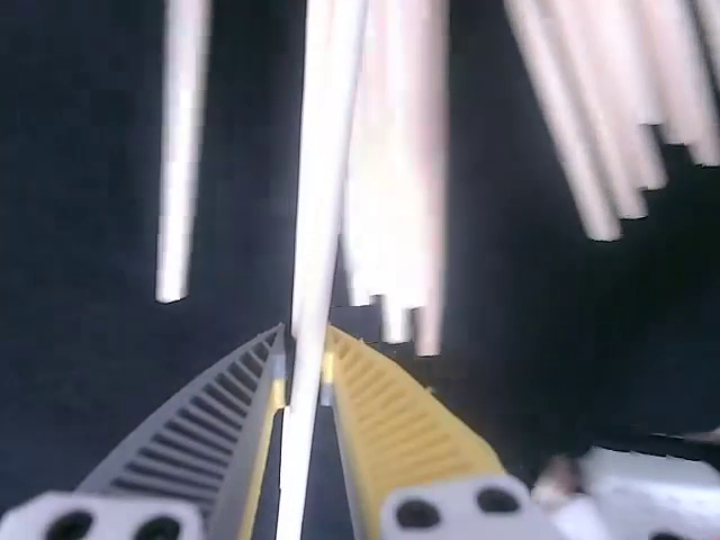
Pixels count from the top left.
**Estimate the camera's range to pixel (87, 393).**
approx. 189 mm

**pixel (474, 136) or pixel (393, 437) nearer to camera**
pixel (393, 437)

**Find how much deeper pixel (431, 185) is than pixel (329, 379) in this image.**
approx. 36 mm

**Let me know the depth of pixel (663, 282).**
approx. 169 mm

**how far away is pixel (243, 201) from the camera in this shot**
approx. 160 mm

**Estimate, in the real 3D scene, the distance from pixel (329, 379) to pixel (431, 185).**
approx. 69 mm

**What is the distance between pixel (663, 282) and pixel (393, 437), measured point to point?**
approx. 125 mm

